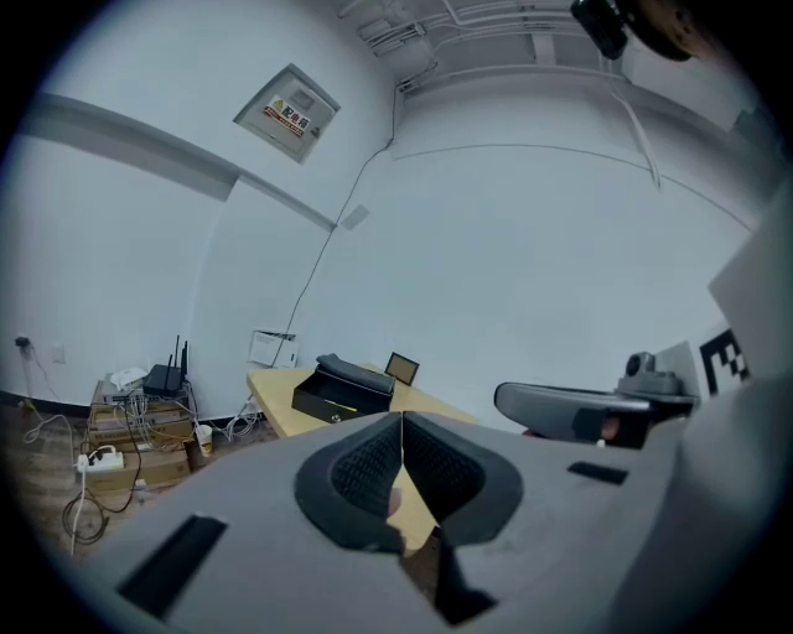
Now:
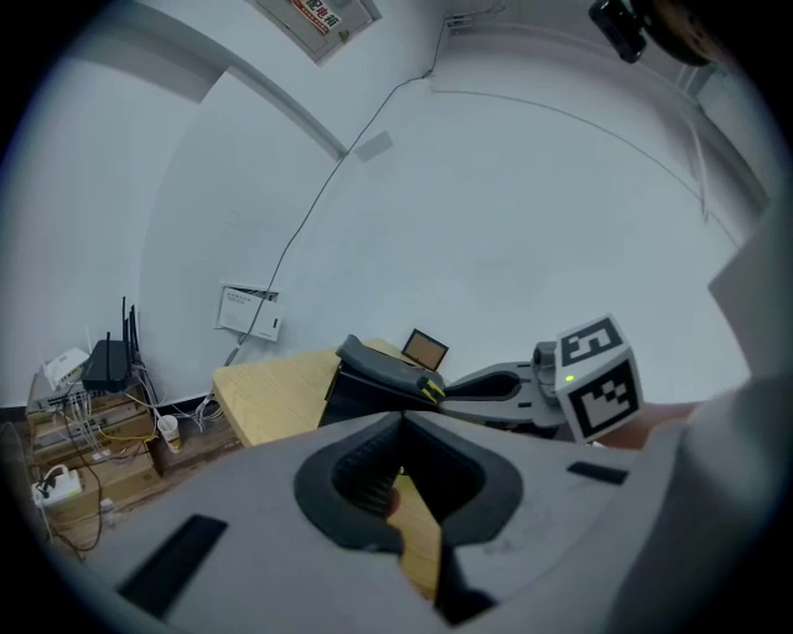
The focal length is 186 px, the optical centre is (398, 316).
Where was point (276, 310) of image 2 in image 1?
[293, 347]
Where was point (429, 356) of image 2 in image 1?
[405, 372]
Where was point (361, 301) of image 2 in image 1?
[354, 336]
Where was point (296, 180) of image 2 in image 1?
[301, 251]
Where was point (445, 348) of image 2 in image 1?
[416, 365]
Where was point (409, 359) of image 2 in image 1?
[390, 376]
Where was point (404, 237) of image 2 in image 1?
[380, 283]
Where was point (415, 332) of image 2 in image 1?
[393, 354]
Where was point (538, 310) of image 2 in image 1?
[485, 322]
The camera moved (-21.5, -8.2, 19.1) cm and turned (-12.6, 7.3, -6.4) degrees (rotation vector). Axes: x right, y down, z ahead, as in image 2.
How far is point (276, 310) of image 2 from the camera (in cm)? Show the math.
In image 1: (293, 347)
Lens distortion: too large to triangulate
Depth ≈ 77.3 cm
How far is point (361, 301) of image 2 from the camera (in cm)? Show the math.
In image 1: (354, 336)
Lens distortion: small
With the camera's turn undone = (354, 336) rotated by (12.6, -7.3, 6.4) degrees = (328, 288)
Shift in x = 328 - 361 = -33 px
Pixels from centre = 328 - 398 = -70 px
Depth = (focal length · move right - pixels from centre · move ahead) / shift = (186 · (-21.5) - (-70) · 19.1) / (-33) = (-3999 - (-1337)) / (-33) = -2662 / (-33) = 80.7 cm
